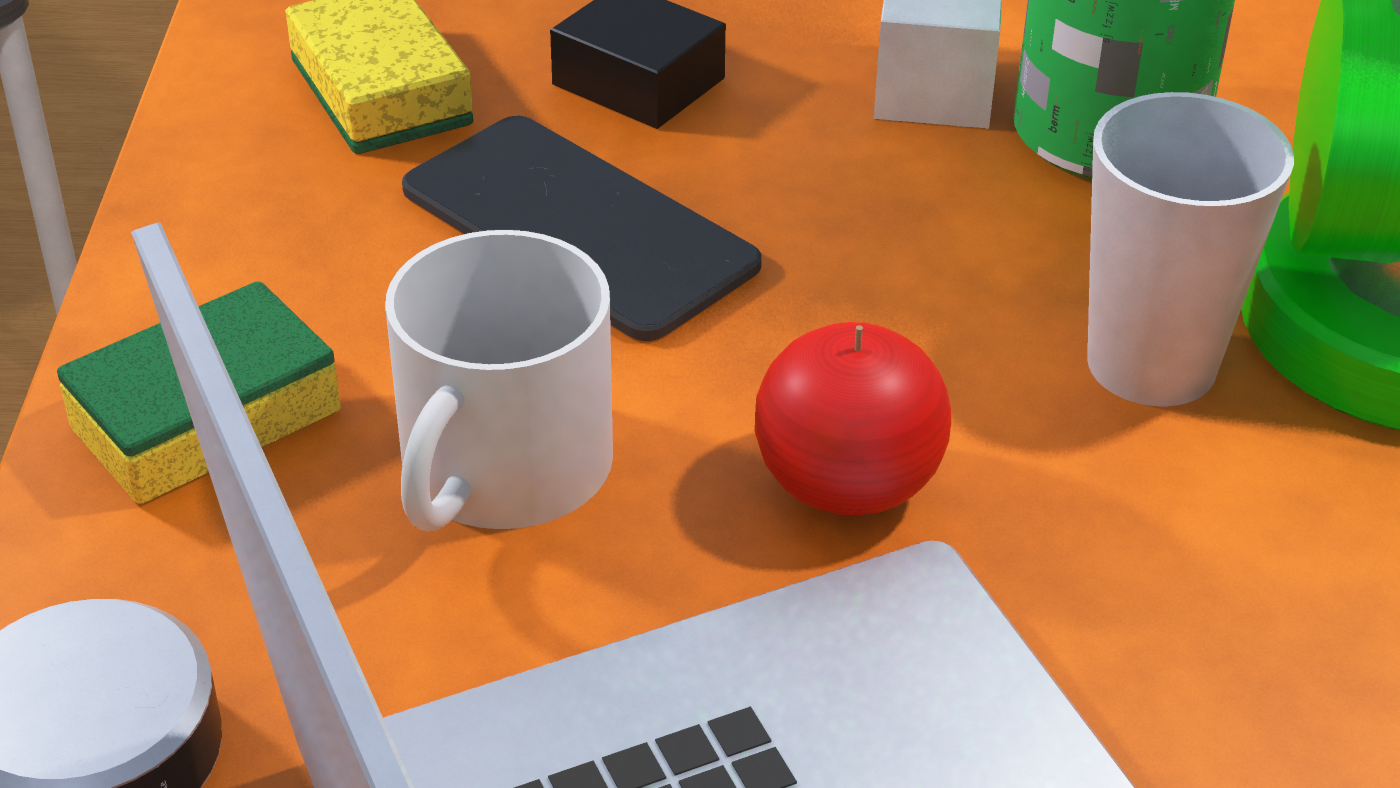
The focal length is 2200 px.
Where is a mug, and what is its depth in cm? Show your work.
Pixel: (500, 414)
Endpoints: (495, 230), (505, 528)
Size in pixels = √((505 - 495)² + (528 - 230)²) = 298 px
True size ≈ 11.2 cm
Distance from the camera = focal length · true size / size in pixels = 2200 · 11.2 / 298 = 82.7 cm
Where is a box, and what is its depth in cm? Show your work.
Pixel: (638, 56)
Endpoints: (559, 23), (714, 85)
Size in pixels = √((714 - 559)² + (85 - 23)²) = 167 px
True size ≈ 7.8 cm
Distance from the camera = focal length · true size / size in pixels = 2200 · 7.8 / 167 = 102.8 cm
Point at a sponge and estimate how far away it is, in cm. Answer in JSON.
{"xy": [150, 406], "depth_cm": 82.3}
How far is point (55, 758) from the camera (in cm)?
69.1
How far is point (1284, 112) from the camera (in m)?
1.03
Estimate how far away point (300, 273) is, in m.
0.94
